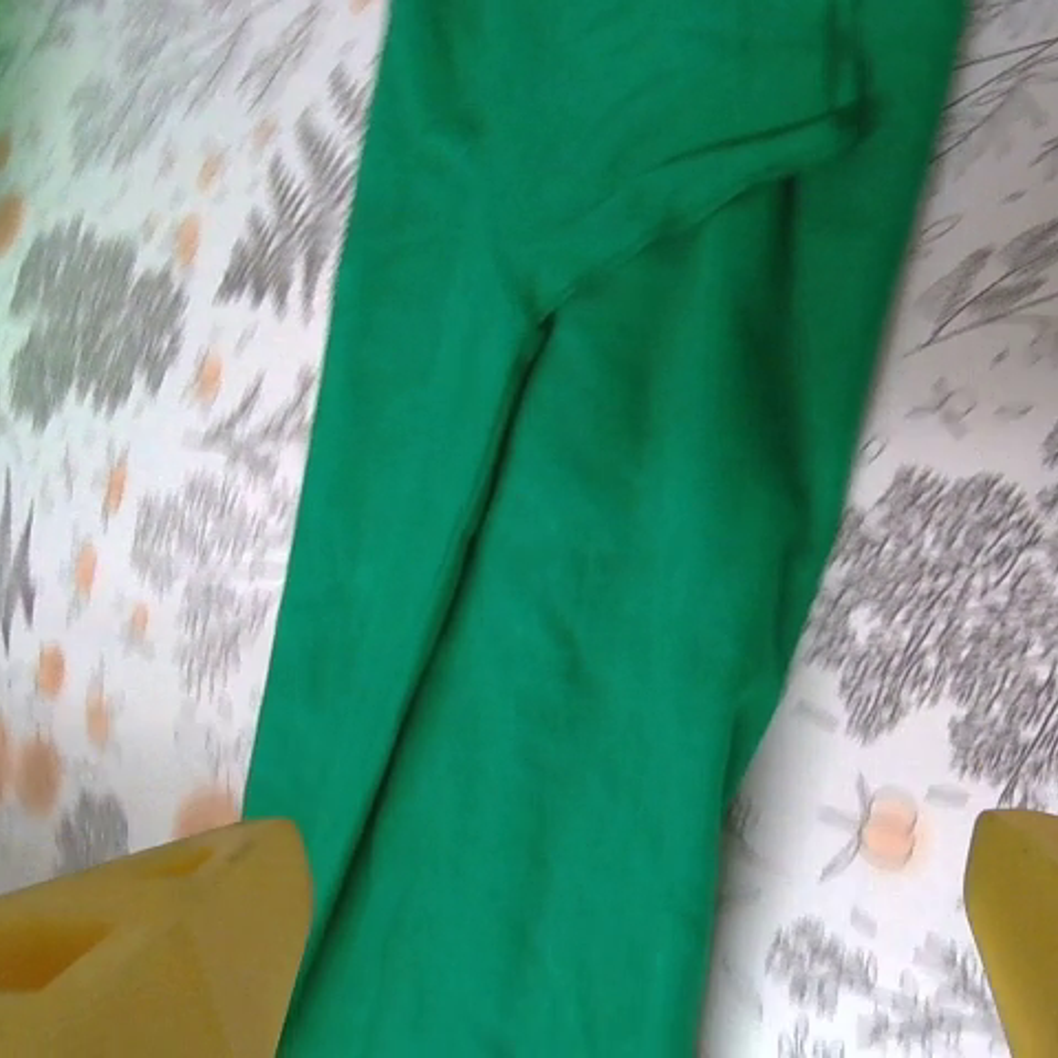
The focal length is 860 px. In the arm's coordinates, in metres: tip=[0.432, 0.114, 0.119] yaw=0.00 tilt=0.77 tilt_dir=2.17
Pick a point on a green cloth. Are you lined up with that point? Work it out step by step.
Green cloth: pixel (633, 214)
Where the gripper would land if it went straight down: (869, 766)
Error right in the image ≈ -0.044 m
Error up in the image ≈ 0.132 m
Image right, in the arm's axes = (cos(yaw), sin(yaw)) = (cos(0.00), sin(0.00)) = (1.000, 0.000)
Image up, in the arm's axes = (-sin(yaw), cos(yaw)) = (0.000, 1.000)
Move = error right · image right + error up · image up = -0.044 · (1.000, 0.000) + 0.132 · (0.000, 1.000) = (-0.044, 0.132) m
New position = tip + move = (0.432, 0.114) + (-0.044, 0.132) = (0.388, 0.246) m
Distance to move = √((-0.044)² + 0.132²) = 0.139 m
Lined up (within 0.02 m)? 0.139 ≥ 0.02, so no
